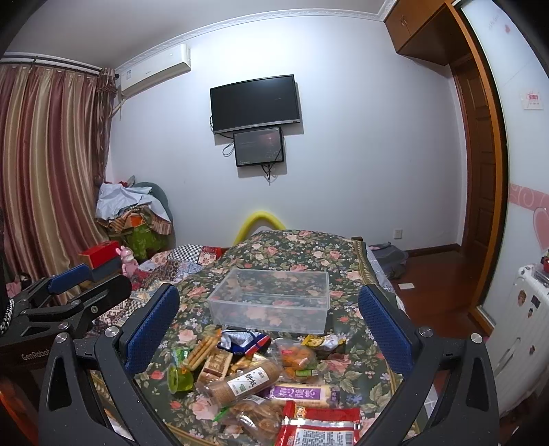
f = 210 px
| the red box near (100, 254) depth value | 39 inches |
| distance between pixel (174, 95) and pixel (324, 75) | 54 inches |
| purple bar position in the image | (302, 393) |
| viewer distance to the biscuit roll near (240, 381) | 10 inches |
